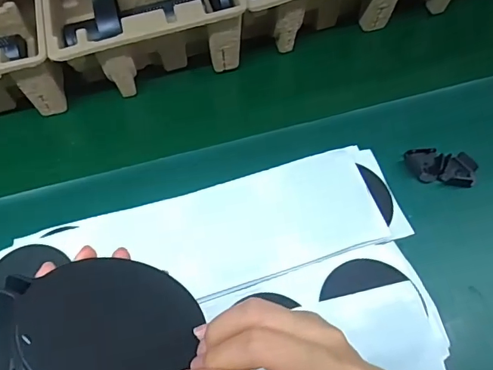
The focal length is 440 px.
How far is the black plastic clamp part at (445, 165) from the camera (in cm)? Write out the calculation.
Edges: (403, 158), (478, 168)
Physical size ≈ 8.2 cm
Size in the image = sqrt((478 - 403)^2 + (168 - 158)^2) = 76 px
Distance = focal length * physical size / size in the image = 440 * 8.2 / 76 = 47.5 cm
